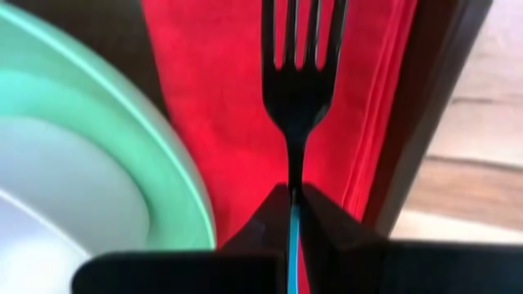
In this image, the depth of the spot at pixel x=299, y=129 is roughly 9.7 centimetres.
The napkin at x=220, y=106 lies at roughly 14.5 centimetres from the camera.
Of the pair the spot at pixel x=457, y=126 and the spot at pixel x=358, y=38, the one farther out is the spot at pixel x=457, y=126.
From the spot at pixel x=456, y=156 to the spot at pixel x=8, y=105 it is 29.0 centimetres.
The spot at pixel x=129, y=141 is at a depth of 17.2 centimetres.
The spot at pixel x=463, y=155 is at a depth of 13.5 centimetres.
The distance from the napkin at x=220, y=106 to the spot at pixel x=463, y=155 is 13.0 centimetres.
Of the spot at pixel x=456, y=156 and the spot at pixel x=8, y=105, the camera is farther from the spot at pixel x=8, y=105.
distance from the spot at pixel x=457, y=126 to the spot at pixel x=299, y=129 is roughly 8.7 centimetres
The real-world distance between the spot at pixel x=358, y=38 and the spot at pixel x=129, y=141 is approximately 14.8 centimetres.
